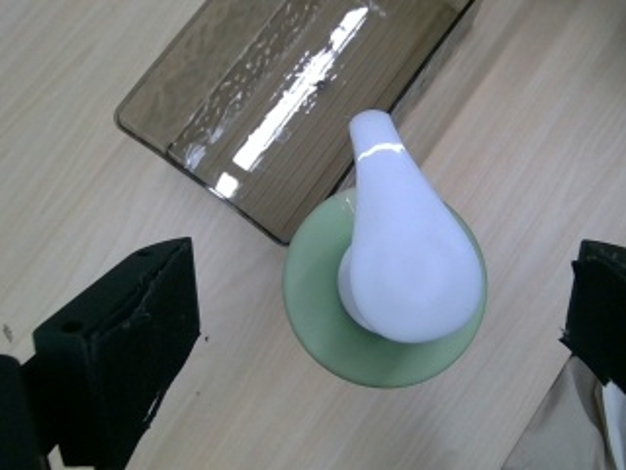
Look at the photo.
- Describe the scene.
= A green bottle with a white pump top stands on a pale wood-grain surface, seen from above. Behind it is a shiny, translucent brownish container. Black gripper fingers show at the left and right edges.
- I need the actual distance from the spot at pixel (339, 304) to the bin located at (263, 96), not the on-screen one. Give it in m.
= 0.260
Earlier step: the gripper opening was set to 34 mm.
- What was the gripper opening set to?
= The gripper opening was set to 34 mm.
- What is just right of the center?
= It is a pump bottle seen from above, with a white pump top and a green body.
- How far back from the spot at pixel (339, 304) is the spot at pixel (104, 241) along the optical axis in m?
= 0.207
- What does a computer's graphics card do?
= It processes and renders images for display on a screen.
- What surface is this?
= A light wood-grain surface.
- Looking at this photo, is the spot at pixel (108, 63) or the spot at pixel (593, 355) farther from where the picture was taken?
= spot at pixel (108, 63)
